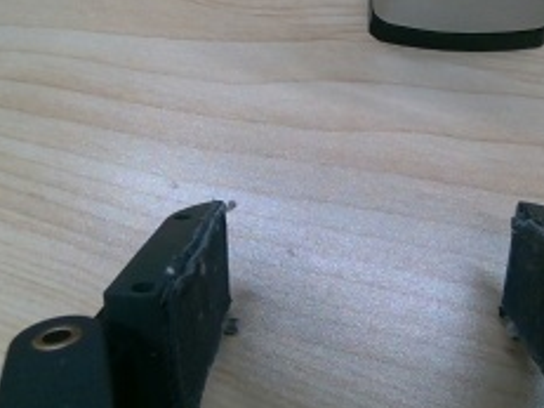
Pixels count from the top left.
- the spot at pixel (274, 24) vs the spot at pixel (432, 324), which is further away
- the spot at pixel (274, 24)
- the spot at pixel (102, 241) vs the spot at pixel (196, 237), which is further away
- the spot at pixel (102, 241)
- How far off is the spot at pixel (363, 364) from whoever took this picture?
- ~0.101 metres
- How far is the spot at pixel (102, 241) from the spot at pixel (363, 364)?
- ~0.065 metres
